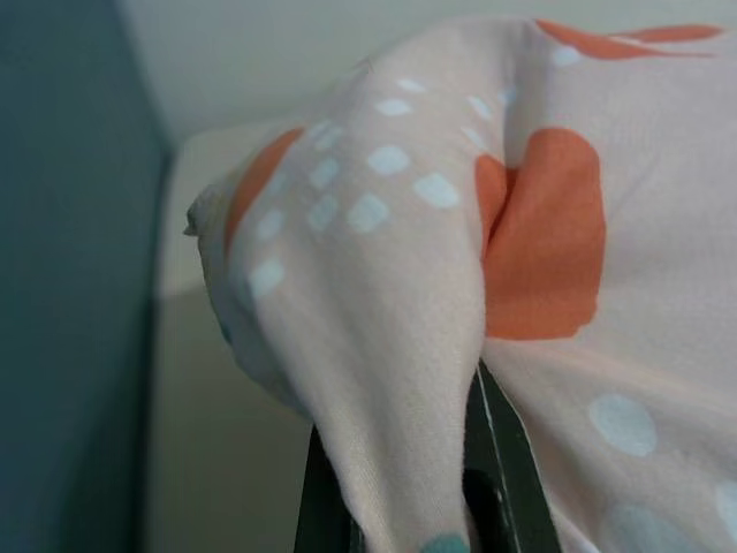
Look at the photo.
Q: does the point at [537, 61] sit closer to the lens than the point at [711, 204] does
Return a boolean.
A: false
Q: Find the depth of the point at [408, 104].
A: 0.109 metres
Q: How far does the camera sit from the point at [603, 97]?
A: 0.117 metres
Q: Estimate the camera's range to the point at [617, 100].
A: 0.116 metres
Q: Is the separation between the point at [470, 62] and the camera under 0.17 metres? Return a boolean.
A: true
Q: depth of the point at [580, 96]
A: 0.117 metres
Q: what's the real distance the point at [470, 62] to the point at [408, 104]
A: 0.036 metres
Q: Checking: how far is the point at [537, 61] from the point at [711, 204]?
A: 0.057 metres
